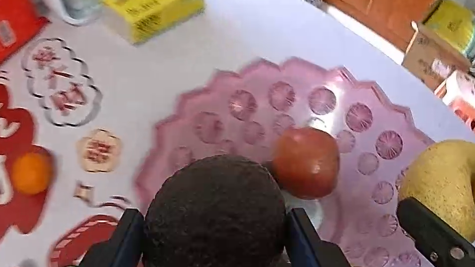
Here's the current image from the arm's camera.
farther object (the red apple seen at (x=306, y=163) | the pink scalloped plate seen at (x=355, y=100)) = pink scalloped plate
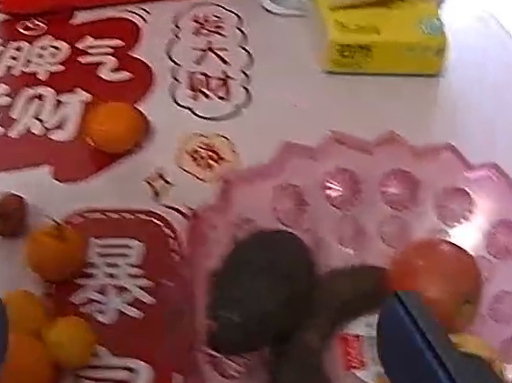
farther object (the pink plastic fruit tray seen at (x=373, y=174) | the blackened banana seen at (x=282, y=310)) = pink plastic fruit tray
